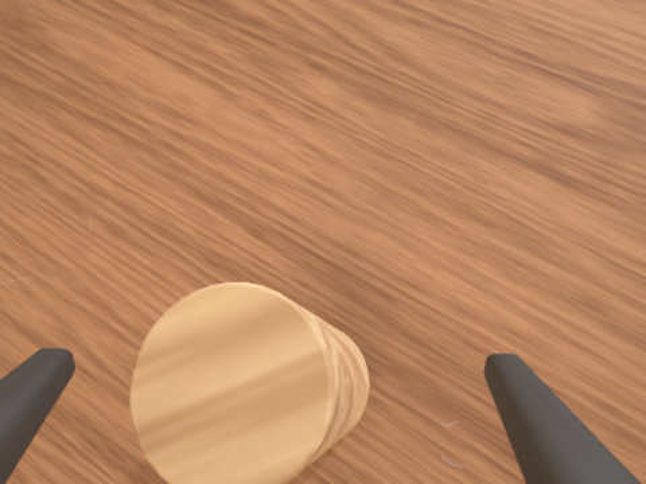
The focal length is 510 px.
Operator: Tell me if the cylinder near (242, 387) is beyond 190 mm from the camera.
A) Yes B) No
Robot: B
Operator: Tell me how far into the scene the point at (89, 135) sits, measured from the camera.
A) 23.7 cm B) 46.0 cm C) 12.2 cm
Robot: A
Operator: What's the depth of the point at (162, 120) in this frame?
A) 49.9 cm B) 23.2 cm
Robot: B
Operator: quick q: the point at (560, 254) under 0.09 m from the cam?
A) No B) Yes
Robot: A
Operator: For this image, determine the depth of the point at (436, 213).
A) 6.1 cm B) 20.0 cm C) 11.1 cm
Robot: B
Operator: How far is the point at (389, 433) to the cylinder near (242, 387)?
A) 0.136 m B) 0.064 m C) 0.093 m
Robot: C
